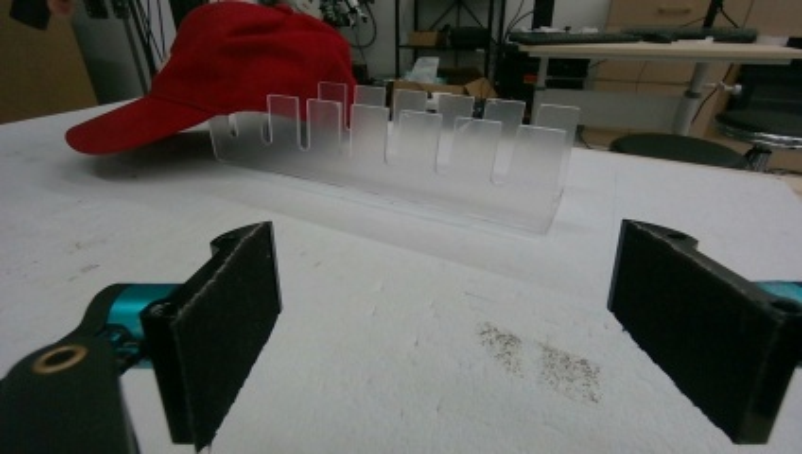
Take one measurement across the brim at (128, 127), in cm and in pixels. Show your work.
Physical size ≈ 9.3 cm
Edge pixels: (74, 148), (183, 106)
Size in pixels = √((183 - 74)² + (148 - 106)²) = 117 px
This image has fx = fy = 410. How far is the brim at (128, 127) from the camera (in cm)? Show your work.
Distance from the camera = focal length · physical size / size in pixels = 410 · 9.3 / 117 = 32.6 cm
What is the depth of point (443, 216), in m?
0.278
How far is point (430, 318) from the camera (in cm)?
19.0
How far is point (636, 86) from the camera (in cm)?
206.3
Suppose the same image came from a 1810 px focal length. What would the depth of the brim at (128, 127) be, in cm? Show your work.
Distance from the camera = focal length · physical size / size in pixels = 1810 · 9.3 / 117 = 143.9 cm
